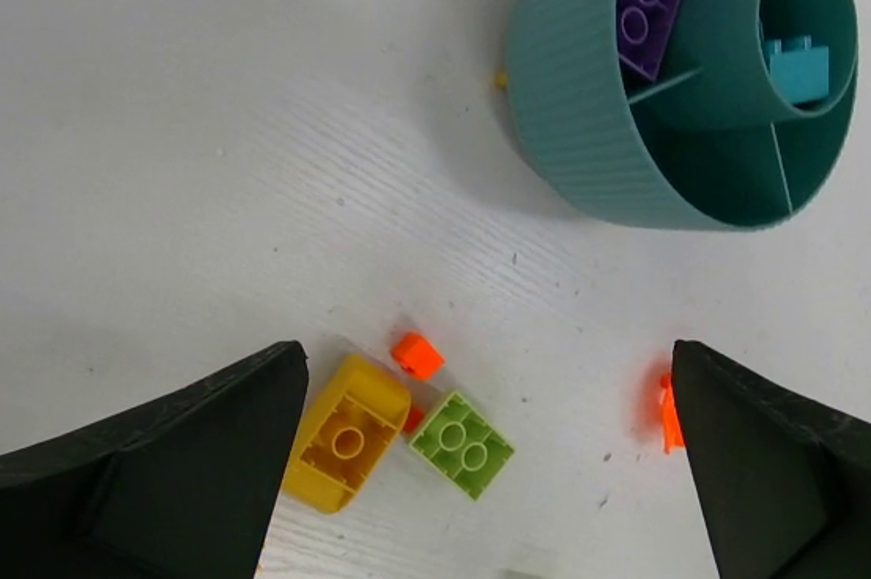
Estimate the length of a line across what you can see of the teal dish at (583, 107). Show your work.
Actual size ≈ 13.8 cm
Opposite edges: (506, 66), (857, 66)
Apparent size = 857 - 506 = 351 px
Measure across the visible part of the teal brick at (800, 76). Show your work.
Actual size ≈ 2.4 cm
Opposite edges: (795, 40), (804, 102)
Apparent size = √((804 - 795)² + (102 - 40)²) = 63 px
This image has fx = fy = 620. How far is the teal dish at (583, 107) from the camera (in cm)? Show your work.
Distance = focal length · actual size / apparent size = 620 · 13.8 / 351 = 24.4 cm
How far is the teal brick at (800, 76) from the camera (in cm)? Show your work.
Distance = focal length · actual size / apparent size = 620 · 2.4 / 63 = 23.6 cm
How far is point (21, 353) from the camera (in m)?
0.21
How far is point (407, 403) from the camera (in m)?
0.26
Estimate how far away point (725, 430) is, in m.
0.11
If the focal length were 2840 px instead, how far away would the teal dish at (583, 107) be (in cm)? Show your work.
Distance = focal length · actual size / apparent size = 2840 · 13.8 / 351 = 111.7 cm
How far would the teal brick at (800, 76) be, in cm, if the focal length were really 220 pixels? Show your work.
Distance = focal length · actual size / apparent size = 220 · 2.4 / 63 = 8.4 cm
